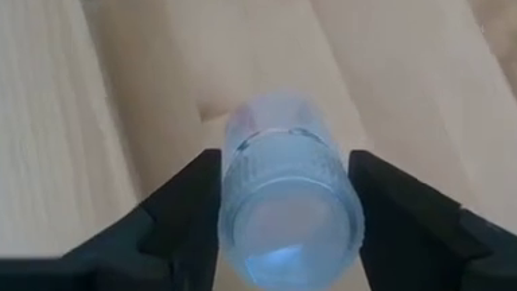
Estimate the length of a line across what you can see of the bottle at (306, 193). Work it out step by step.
Physical size ≈ 2.7 cm
Edges: (222, 193), (354, 193)
Size in pixels = 354 − 222 = 132 px
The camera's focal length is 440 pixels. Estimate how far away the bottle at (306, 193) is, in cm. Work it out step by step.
Distance from the camera = focal length × physical size / size in pixels = 440 × 2.7 / 132 = 9.0 cm
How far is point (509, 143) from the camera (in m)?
0.26
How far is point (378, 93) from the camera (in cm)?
27.7
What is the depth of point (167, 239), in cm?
6.6
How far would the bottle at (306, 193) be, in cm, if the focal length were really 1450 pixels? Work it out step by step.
Distance from the camera = focal length × physical size / size in pixels = 1450 × 2.7 / 132 = 29.7 cm
